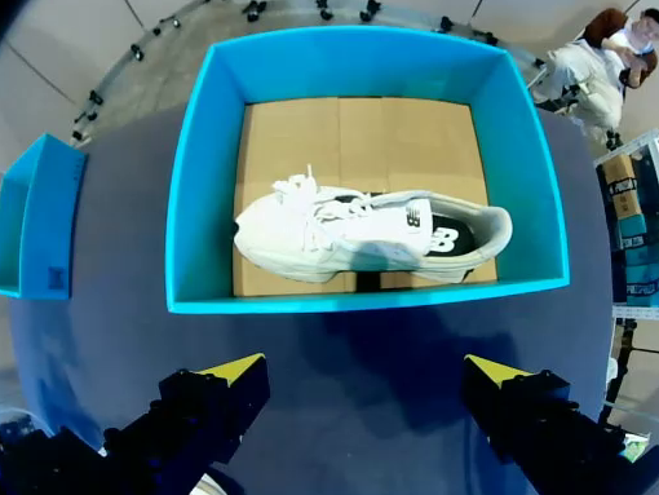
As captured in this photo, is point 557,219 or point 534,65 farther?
point 534,65

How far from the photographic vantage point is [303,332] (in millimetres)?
328

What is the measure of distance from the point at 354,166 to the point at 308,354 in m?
0.25

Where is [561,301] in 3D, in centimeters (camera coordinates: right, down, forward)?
(36.9, 8.4, 31.3)

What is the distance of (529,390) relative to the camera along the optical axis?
0.179 feet

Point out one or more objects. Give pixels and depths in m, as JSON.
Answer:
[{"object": "box", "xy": [194, 203], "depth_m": 0.245}]

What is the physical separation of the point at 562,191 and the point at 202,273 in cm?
55.3

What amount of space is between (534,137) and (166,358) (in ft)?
1.85

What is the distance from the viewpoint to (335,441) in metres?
0.30

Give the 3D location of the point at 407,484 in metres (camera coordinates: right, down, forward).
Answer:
(0.105, 0.362, 0.286)

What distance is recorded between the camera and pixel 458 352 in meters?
0.31

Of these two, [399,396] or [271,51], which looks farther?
[399,396]

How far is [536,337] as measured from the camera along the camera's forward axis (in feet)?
1.01

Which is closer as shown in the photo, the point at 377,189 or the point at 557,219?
the point at 557,219

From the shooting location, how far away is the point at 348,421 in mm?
308

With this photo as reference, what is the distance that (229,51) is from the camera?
250mm

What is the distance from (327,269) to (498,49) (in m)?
0.35

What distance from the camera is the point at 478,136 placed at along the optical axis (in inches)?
13.55
